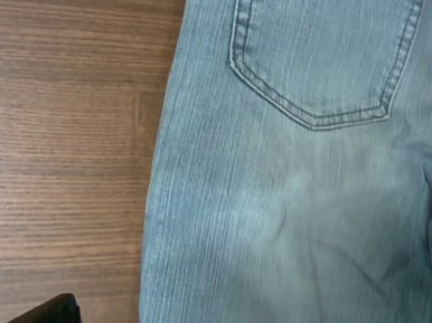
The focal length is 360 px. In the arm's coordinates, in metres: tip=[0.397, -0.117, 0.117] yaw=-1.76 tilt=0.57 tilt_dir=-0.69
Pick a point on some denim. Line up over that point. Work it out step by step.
Denim: at (348, 207)
Where the gripper would land: (193, 247)
Offset right in the image ≈ 0.105 m
Offset up in the image ≈ 0.024 m
Image right, in the arm's axes = (cos(yaw), sin(yaw)) = (cos(-1.76), sin(-1.76)) = (-0.188, -0.982)
Image up, in the arm's axes = (-sin(yaw), cos(yaw)) = (0.982, -0.188)
Move = offset right × image right + offset up × image up = 0.105 × (-0.188, -0.982) + 0.024 × (0.982, -0.188) = (0.004, -0.108) m
Goal = tip + move = (0.397, -0.117) + (0.004, -0.108) = (0.401, -0.225) m
Length of the move = √(0.004² + (-0.108)²) = 0.108 m
Lined up to begin with (within 0.02 m)? 0.108 ≥ 0.02, so no
